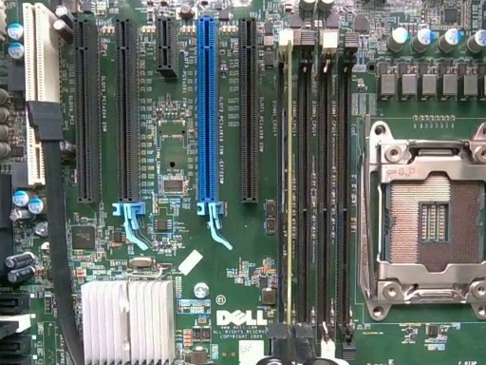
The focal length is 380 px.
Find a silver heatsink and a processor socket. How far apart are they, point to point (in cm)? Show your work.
Silver heatsink: at (128, 315), depth ≈ 19.2 cm
Processor socket: at (432, 238), depth ≈ 19.6 cm
Offset in the image plane ≈ 16.3 cm
Depth offset = 19.6 - 19.2 = 0.4 cm
Distance = √(offset in the image plane² + depth offset²) = √(16.3² + 0.4²) = 16.3 cm
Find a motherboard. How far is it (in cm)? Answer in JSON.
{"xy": [289, 155], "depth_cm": 19.2}
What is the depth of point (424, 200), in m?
0.195
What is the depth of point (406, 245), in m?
0.196
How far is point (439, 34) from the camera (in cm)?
19.4
